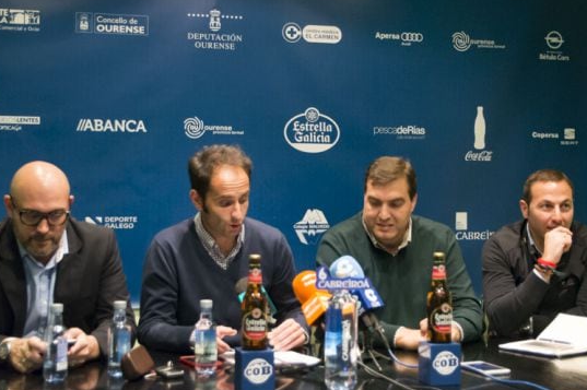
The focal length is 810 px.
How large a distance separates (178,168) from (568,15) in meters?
2.37

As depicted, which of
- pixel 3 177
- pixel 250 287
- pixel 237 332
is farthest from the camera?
pixel 3 177

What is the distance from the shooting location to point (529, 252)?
330 cm

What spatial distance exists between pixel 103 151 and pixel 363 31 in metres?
1.50

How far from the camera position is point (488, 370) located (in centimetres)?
221

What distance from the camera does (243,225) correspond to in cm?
301

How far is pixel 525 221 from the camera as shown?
3395 millimetres

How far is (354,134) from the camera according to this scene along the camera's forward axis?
4264 mm

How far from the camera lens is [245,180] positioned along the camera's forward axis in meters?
2.89

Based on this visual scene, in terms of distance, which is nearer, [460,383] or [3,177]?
[460,383]

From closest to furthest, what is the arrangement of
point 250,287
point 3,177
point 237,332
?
point 250,287 → point 237,332 → point 3,177

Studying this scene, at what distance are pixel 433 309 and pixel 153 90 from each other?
7.74ft

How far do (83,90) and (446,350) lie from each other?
2.52 metres

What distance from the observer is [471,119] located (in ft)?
14.4

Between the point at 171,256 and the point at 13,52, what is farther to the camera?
the point at 13,52

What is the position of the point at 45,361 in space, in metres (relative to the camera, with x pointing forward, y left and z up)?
(2.18, 0.67, -0.45)

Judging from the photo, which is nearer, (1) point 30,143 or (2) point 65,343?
(2) point 65,343

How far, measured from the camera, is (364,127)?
14.1 feet

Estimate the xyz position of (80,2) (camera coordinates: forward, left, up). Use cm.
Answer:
(394, 104, 94)

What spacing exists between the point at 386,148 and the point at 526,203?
1071mm

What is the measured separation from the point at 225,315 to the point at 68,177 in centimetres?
138

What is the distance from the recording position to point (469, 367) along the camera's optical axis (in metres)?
2.28

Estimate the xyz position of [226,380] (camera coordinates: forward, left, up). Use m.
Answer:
(2.14, 0.18, -0.49)
